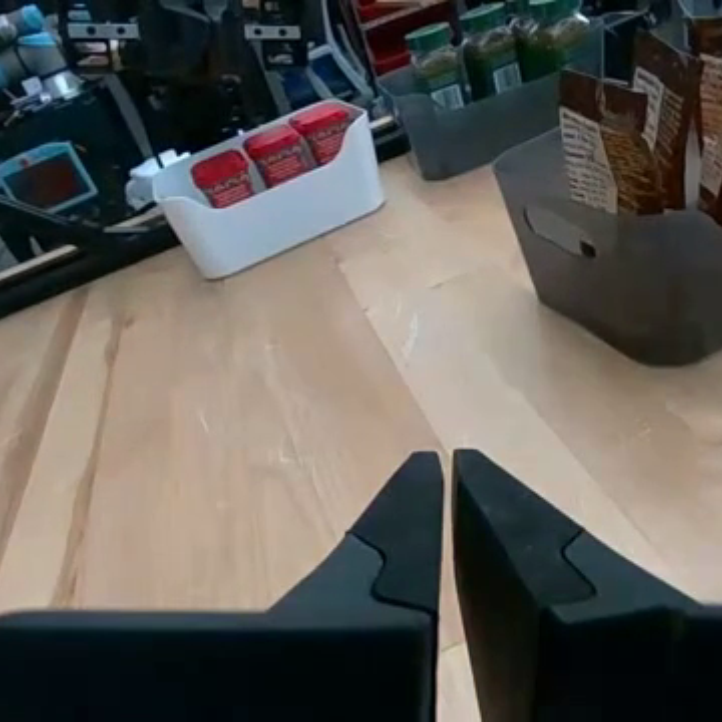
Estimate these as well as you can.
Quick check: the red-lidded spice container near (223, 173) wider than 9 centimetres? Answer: No
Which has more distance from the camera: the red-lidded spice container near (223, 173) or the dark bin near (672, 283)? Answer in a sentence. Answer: I'd go with the red-lidded spice container.
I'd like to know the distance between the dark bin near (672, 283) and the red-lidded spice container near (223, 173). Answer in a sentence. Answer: The distance is about 39.3 centimetres.
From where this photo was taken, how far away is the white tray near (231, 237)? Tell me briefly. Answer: 54.5 centimetres from the camera.
